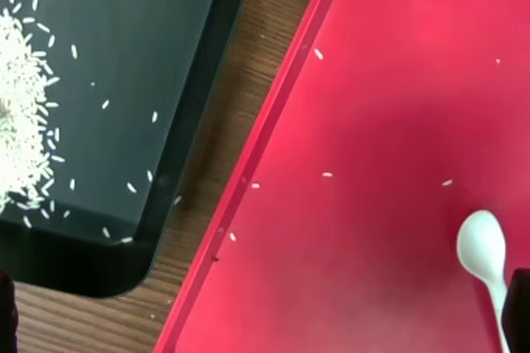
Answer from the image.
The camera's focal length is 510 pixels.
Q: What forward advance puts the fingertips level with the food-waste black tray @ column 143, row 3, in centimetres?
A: The food-waste black tray @ column 143, row 3: 19.2 cm.
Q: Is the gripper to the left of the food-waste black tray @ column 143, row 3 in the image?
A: No.
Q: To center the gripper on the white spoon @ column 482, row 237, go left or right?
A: Looks like right.
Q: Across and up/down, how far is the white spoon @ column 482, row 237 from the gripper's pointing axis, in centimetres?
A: Move the gripper 14.0 cm to the right and 13.7 cm down.
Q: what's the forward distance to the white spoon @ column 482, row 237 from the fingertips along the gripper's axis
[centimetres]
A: 18.3 cm ahead.
